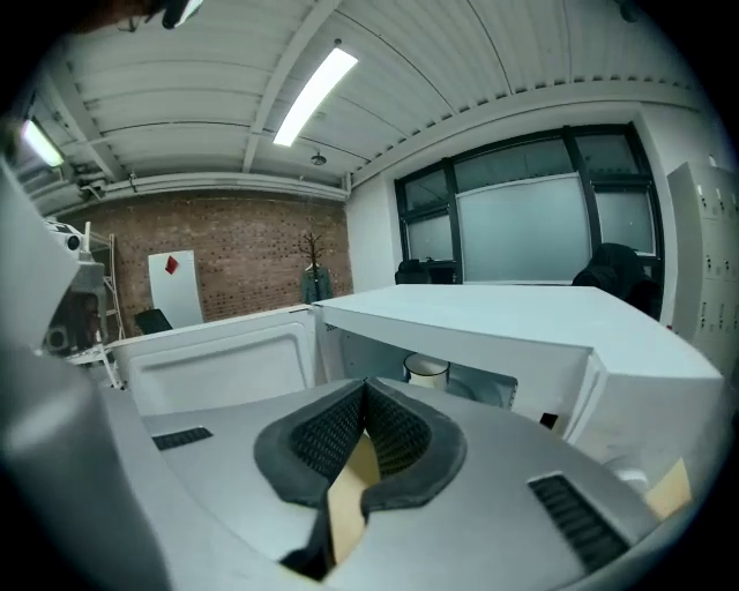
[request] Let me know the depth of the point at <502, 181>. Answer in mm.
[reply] The camera is 1731 millimeters from the point at <502, 181>.
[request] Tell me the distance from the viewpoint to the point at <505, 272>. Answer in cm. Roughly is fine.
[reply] Roughly 194 centimeters.
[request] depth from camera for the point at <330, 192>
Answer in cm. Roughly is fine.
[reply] Somewhere near 283 centimeters.
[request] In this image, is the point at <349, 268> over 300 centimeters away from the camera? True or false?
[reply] true
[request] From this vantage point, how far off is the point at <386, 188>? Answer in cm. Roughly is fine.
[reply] Looks like 269 centimeters.
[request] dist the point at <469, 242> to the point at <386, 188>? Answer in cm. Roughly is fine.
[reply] Somewhere around 161 centimeters.
